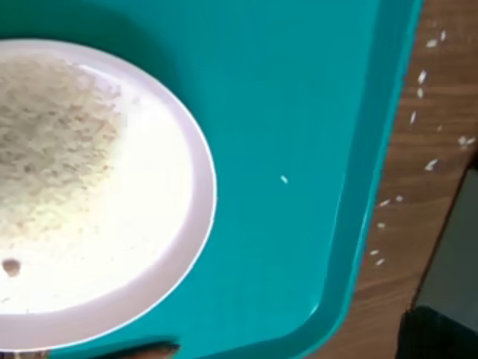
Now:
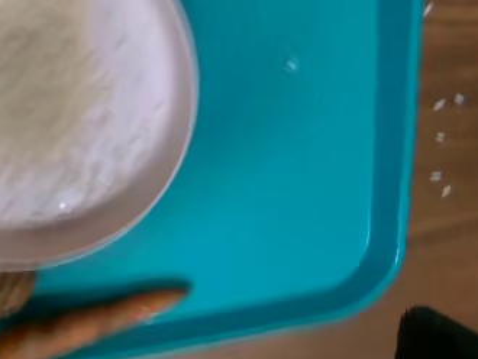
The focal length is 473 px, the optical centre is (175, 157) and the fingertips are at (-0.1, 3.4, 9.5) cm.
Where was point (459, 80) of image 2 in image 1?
[401, 185]
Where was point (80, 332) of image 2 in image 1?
out of view
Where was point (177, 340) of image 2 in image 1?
out of view
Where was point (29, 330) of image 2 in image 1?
out of view
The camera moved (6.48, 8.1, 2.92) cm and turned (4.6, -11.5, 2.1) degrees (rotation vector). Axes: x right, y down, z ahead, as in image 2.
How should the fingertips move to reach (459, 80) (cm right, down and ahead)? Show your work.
In image 1: (401, 185)
Lens distortion: small
Without the rotation = (401, 185) rotated by (-4.6, 11.5, -2.1) degrees = (536, 218)
Disparity in y = 218 - 80 = 138 px
Pixels from centre = 218 - 157 = 61 px
Depth = (focal length × move down - pixels from centre × move ahead) / disparity = (473 × 8.1 - 61 × 2.92) / 138 = (3831.3 - 178.12) / 138 = 3653.18 / 138 = 26.5 cm
Right of the camera ≈ 16.2 cm
Down from the camera ≈ -4.4 cm
Offset = (right, down, depth) - fingertips = (16.2, -4.4, 26.5) - (-0.1, 3.4, 9.5) = (16.3, -7.8, 17.0) cm
Between the fingers? no
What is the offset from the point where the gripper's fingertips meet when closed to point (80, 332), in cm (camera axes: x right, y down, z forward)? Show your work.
In image 1: out of view, so can't triangulate
Depth ≈ 28.0 cm
Right of the camera = (x - centre x) × depth / focal length = (80 - 175) × 28.0 / 473 = -5.6 cm
Down from the camera = (y - centre y) × depth / focal length = (332 - 157) × 28.0 / 473 = 10.4 cm
Offset = (right, down, depth) - fingertips = (-5.6, 10.4, 28.0) - (-0.1, 3.4, 9.5) = (-5.5, 7.0, 18.5) cm
Between the fingers? no
